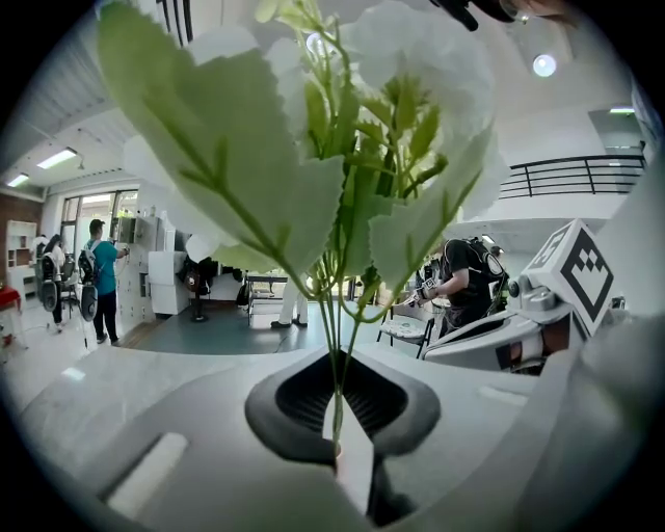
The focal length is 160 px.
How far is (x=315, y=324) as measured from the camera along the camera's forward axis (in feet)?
7.876

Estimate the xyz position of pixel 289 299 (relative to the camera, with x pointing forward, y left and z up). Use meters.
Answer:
(2.179, 0.636, -0.464)

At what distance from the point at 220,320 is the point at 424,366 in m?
2.562

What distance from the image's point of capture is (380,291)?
3833 millimetres

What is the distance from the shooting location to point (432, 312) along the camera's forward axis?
1360 millimetres

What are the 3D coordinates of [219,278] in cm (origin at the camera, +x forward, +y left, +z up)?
(245.5, 204.5, -20.6)

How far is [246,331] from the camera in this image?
1863 mm

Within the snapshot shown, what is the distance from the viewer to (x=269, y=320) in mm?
2331

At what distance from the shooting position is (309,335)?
6.768ft

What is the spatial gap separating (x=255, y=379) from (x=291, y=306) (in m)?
1.896

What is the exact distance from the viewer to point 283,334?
1999 millimetres

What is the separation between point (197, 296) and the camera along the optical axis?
73.85 inches

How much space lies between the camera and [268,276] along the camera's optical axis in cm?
218.0

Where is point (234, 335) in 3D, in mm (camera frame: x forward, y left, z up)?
(1722, 1271, -866)

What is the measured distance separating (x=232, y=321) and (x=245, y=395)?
7.342ft
